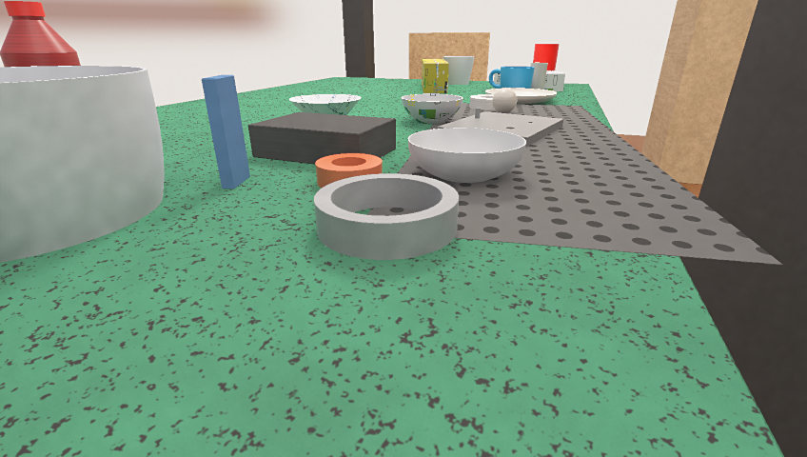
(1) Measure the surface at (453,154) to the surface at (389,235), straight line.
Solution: around 13.4 cm
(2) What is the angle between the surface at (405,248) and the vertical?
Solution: around 0°
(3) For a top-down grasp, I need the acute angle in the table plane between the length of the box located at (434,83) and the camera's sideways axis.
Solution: around 89°
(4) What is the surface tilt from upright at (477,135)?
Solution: around 9°
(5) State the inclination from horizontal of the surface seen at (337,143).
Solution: around 90°
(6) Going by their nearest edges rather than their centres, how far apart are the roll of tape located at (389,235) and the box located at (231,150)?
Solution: around 11.3 cm
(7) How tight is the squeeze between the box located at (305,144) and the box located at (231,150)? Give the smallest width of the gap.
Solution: around 6.1 cm
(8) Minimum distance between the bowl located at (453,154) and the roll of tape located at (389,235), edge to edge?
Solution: around 4.1 cm
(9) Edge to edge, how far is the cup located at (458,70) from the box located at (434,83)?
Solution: around 1.1 cm
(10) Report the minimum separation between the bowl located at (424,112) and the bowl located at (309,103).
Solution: around 6.3 cm
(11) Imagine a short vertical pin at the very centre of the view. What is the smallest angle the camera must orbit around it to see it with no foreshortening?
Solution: around 24°
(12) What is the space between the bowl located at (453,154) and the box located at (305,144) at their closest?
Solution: around 4.7 cm
